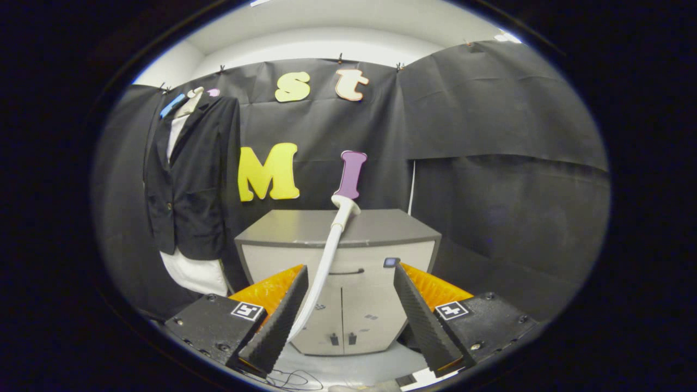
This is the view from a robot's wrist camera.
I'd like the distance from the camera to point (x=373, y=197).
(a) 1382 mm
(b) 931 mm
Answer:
b
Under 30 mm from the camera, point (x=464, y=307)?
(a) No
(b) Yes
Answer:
a
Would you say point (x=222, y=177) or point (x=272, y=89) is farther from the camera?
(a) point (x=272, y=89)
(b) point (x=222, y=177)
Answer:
a
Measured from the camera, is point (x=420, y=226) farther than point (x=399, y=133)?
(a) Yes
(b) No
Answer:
b
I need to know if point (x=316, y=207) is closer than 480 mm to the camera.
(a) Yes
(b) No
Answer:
b
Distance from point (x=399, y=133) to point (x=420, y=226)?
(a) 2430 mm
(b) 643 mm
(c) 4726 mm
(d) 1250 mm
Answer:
b
